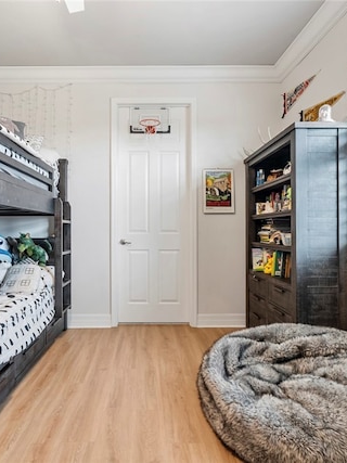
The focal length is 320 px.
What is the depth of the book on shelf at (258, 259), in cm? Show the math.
Edges: (257, 247), (257, 271)
True size ≈ 21.9 cm
Size in the image = 271 - 247 = 24 px
Depth = focal length * true size / size in the image = 320 * 21.9 / 24 = 292.0 cm
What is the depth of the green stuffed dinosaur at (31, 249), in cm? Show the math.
Edges: (16, 249), (51, 249)
True size ≈ 31.9 cm
Size in the image = 51 - 16 = 35 px
Depth = focal length * true size / size in the image = 320 * 31.9 / 35 = 291.7 cm
